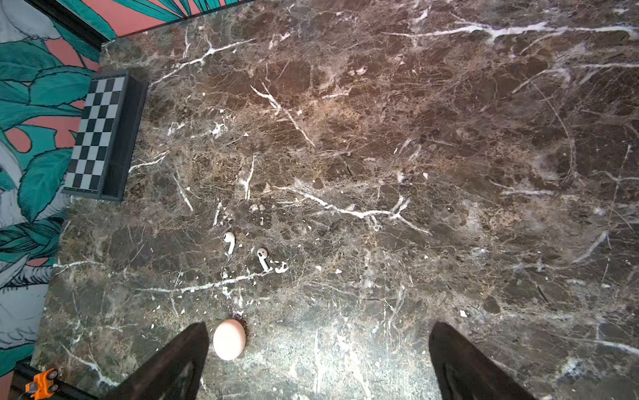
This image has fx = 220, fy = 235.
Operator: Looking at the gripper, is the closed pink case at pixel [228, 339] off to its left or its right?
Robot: Left
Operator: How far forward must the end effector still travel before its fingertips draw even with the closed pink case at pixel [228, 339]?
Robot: 0.144 m
